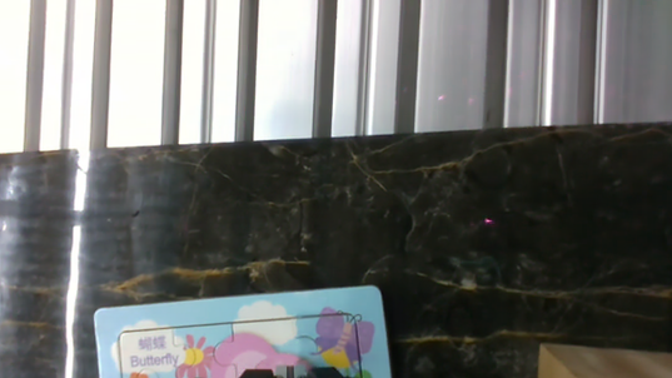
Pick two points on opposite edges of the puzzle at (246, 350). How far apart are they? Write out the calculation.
Real span ≈ 14.6 cm
Edges: (99, 363), (384, 339)
Span in pixels = √((384 - 99)² + (363 - 339)²) = 286 px
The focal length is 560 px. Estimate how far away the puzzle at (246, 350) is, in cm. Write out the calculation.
Distance from the camera = focal length · real span / span in pixels = 560 · 14.6 / 286 = 28.6 cm
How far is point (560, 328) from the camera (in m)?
0.252
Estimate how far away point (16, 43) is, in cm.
31.1
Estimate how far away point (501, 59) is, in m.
0.261
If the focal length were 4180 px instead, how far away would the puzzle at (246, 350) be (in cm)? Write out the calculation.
Distance from the camera = focal length · real span / span in pixels = 4180 · 14.6 / 286 = 213.4 cm
